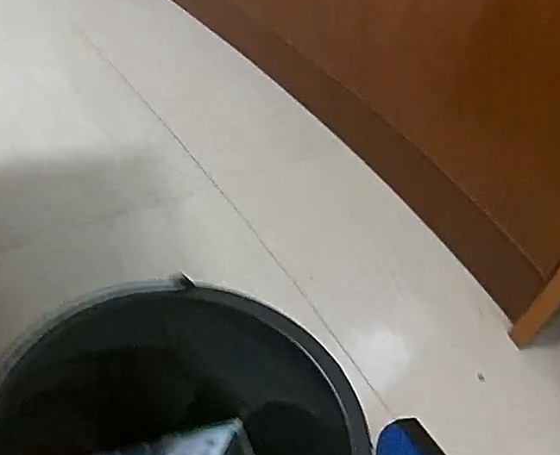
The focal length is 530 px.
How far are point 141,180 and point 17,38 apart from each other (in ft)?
1.929

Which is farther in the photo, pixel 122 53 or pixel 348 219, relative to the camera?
pixel 122 53

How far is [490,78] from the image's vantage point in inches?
25.12

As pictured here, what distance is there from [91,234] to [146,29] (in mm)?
663

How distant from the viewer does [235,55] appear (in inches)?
43.62

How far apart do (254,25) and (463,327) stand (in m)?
0.704

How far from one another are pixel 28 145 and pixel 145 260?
1.032 ft

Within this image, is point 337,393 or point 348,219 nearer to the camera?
point 337,393

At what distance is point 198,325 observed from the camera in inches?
14.24

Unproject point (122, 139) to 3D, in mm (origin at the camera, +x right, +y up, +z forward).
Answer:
(-254, 147, 833)

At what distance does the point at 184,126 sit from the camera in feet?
2.912

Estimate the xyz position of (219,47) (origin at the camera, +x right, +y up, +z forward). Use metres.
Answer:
(-0.120, 0.399, 1.125)

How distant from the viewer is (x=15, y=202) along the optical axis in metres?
0.687

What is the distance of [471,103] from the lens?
0.677 m

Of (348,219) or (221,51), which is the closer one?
(348,219)

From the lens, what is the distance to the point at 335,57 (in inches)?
34.14

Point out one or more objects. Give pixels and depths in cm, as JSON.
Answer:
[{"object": "floor", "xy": [147, 156], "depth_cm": 81.0}, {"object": "bin", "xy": [329, 364], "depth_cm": 33.1}]

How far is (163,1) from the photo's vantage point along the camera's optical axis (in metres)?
1.276
